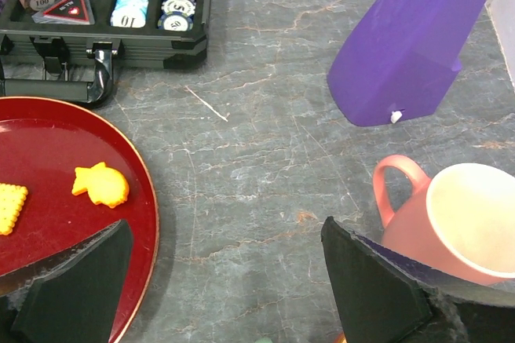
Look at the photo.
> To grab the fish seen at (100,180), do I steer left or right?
Left
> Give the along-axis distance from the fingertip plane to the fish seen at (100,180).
5 inches
